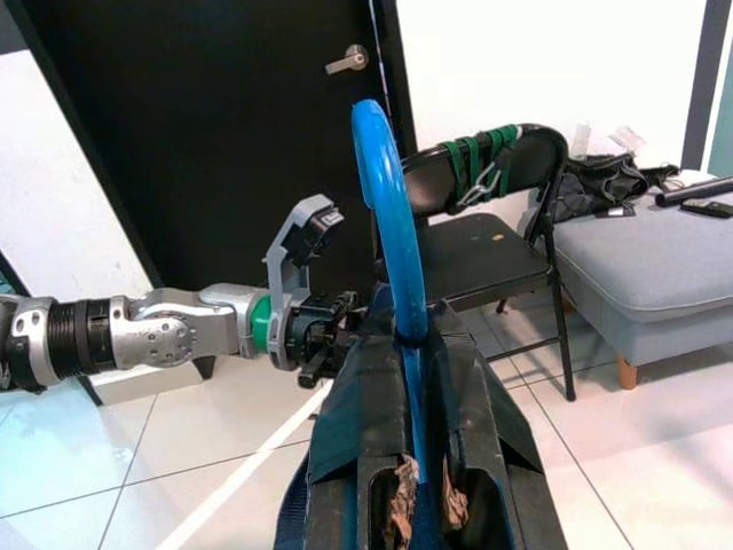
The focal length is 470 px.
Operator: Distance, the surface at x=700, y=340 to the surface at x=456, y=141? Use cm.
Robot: 69.9 centimetres
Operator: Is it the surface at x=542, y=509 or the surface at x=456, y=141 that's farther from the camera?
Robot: The surface at x=456, y=141
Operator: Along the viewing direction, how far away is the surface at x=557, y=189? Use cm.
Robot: 100.8 centimetres
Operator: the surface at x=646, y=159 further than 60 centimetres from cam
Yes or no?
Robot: Yes
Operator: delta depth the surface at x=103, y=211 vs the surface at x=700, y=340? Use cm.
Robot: 22.0 centimetres
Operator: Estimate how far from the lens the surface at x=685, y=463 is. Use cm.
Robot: 96.1 centimetres
